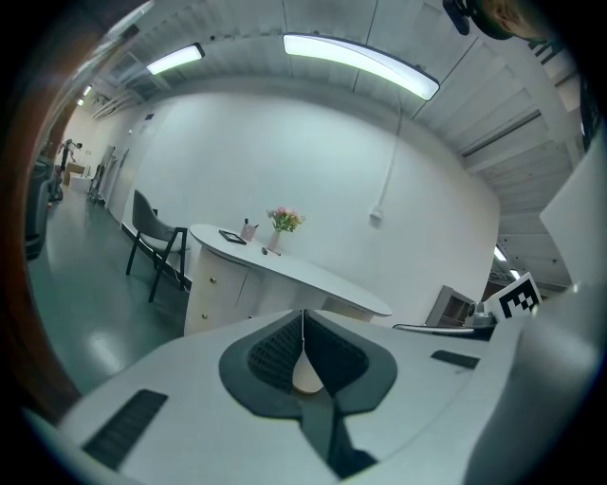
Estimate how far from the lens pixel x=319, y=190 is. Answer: 45.2in
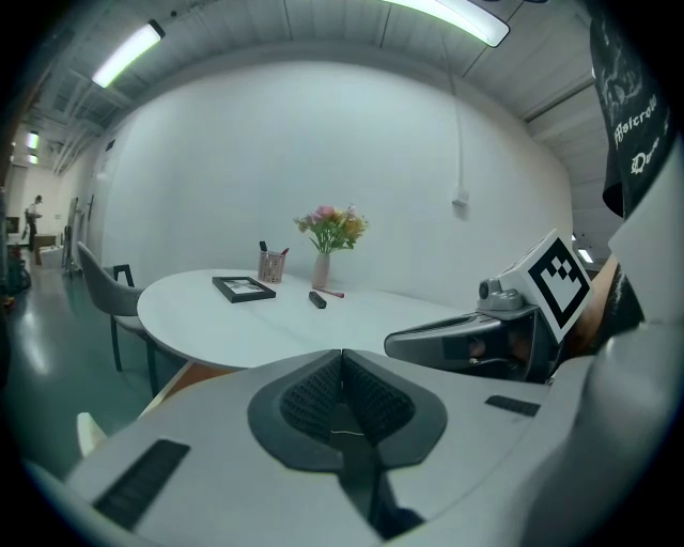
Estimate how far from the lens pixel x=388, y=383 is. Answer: 2.5in
